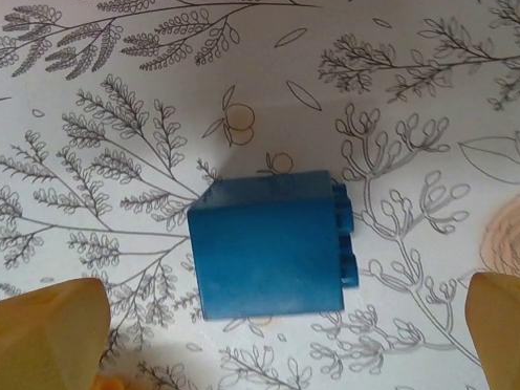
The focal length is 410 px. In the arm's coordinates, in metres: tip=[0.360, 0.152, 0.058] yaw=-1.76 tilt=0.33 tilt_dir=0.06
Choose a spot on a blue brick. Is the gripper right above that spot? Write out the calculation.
Blue brick: pixel (272, 245)
Going straight down, the gripper lands at: (291, 271)
Error right in the image ~ -0.004 m
Error up in the image ~ 0.007 m
Image right, in the arm's axes = (cos(yaw), sin(yaw)) = (cos(-1.76), sin(-1.76)) = (-0.188, -0.982)
Image up, in the arm's axes = (-sin(yaw), cos(yaw)) = (0.982, -0.188)
Move = error right * image right + error up * image up = -0.004 * (-0.188, -0.982) + 0.007 * (0.982, -0.188) = (0.008, 0.003) m
Target = tip + move = (0.360, 0.152) + (0.008, 0.003) = (0.368, 0.155) m
Length of the move = sqrt(0.008**2 + 0.003**2) = 0.009 m
Lined up (within 0.02 m)? 0.009 < 0.02, so yes
